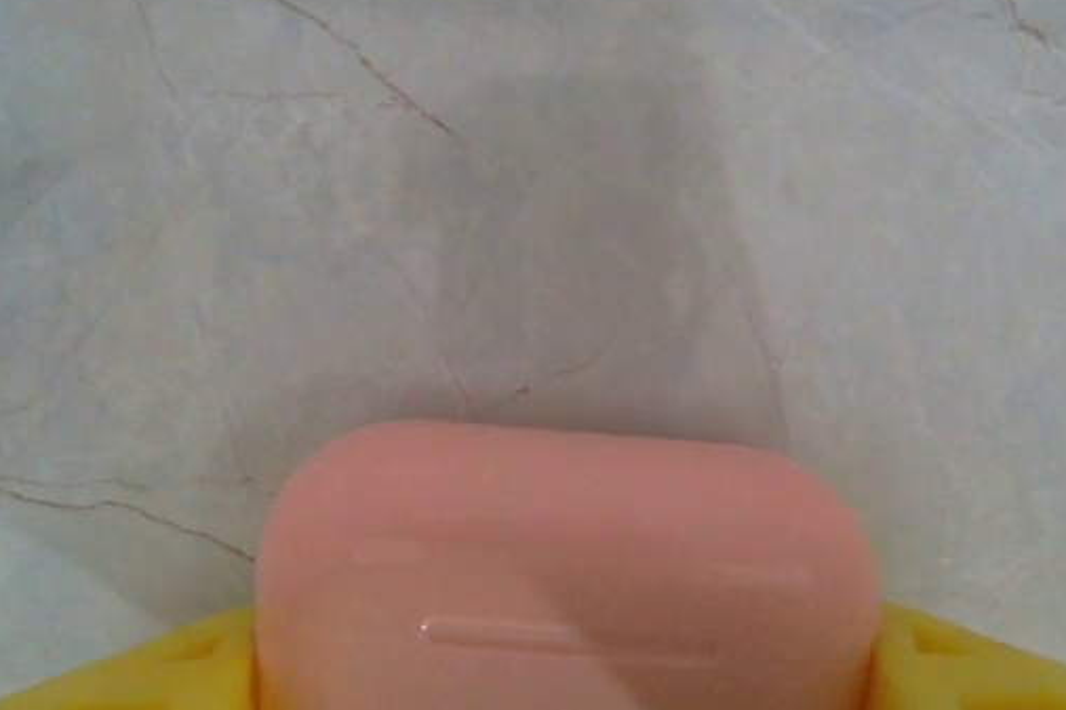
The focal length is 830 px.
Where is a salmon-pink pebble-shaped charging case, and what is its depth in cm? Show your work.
Pixel: (536, 635)
Edge pixels: (258, 634), (873, 634)
Size in the image = 873 − 258 = 615 px
Real size ≈ 5.6 cm
Depth = focal length × real size / size in the image = 830 × 5.6 / 615 = 7.6 cm
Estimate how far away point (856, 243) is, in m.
0.088
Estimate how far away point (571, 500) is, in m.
0.072
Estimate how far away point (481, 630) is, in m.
0.071
